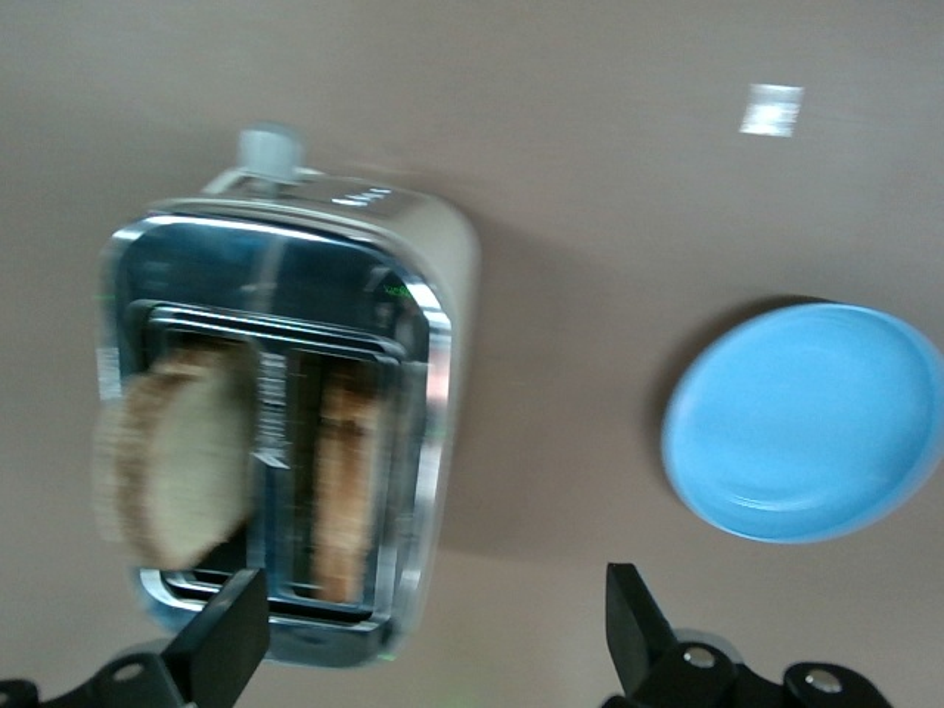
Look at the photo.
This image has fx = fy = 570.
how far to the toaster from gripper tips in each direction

left by 5.7 cm; up by 9.4 cm; forward by 7.1 cm

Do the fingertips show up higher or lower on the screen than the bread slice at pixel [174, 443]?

lower

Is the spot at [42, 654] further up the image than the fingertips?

no

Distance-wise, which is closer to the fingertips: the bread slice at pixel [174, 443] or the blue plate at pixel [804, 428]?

the bread slice

